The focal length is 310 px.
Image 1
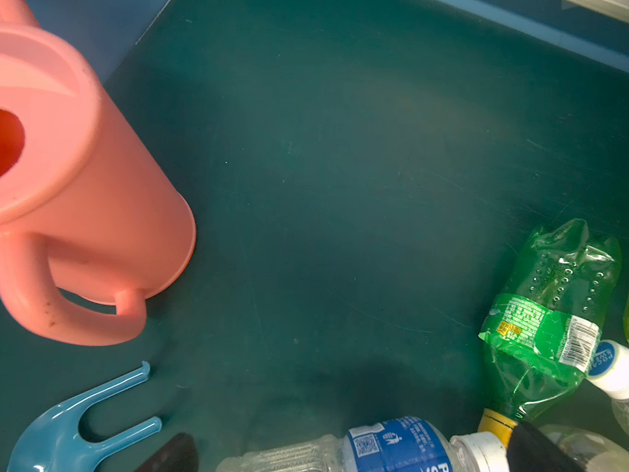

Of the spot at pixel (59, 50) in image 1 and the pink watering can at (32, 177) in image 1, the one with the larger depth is the spot at pixel (59, 50) in image 1.
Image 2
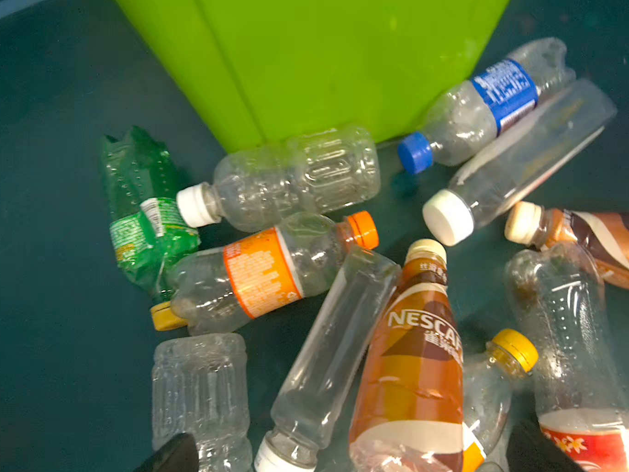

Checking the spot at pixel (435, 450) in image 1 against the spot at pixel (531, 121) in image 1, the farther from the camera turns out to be the spot at pixel (531, 121) in image 1.
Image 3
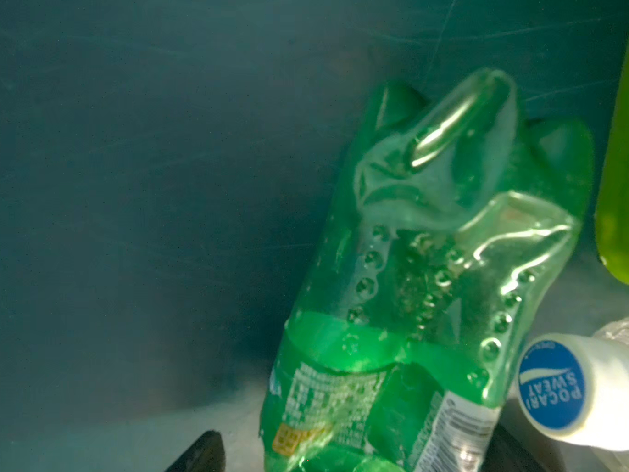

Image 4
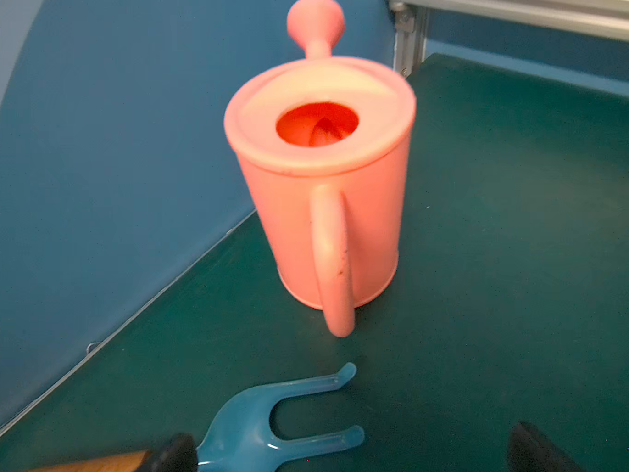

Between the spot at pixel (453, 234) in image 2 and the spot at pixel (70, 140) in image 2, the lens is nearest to the spot at pixel (453, 234) in image 2.
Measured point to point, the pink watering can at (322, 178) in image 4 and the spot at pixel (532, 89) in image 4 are 36.2 cm apart.
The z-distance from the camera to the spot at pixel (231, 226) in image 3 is 10.8 cm.
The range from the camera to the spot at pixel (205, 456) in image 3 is 8.2 cm.
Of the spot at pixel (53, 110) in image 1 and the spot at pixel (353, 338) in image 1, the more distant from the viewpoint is the spot at pixel (353, 338) in image 1.
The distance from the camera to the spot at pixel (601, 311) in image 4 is 18.6 cm.
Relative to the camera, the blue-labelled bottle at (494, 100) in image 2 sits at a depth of 24.7 cm.
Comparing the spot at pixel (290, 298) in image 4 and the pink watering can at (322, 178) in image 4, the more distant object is the spot at pixel (290, 298) in image 4.
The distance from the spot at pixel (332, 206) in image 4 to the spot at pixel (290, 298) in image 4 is 11.2 cm.
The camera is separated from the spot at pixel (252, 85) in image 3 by 10.6 cm.
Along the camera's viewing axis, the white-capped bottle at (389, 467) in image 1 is 14.1 cm out.
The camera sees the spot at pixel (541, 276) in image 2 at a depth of 20.8 cm.
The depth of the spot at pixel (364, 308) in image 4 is 21.5 cm.
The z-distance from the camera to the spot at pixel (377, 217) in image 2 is 28.4 cm.
